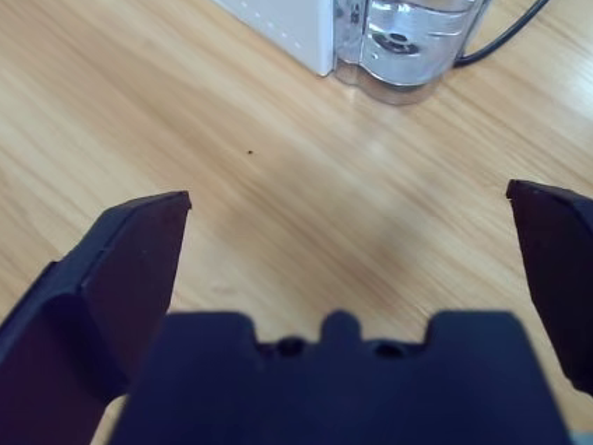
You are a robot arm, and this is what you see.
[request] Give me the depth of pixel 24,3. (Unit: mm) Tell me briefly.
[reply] The camera is 322 mm from pixel 24,3.
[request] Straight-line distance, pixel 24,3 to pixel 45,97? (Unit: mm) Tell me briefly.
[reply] I get 84 mm.
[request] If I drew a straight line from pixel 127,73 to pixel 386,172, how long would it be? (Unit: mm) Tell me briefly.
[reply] Around 193 mm.
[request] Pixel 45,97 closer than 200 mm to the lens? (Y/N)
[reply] N
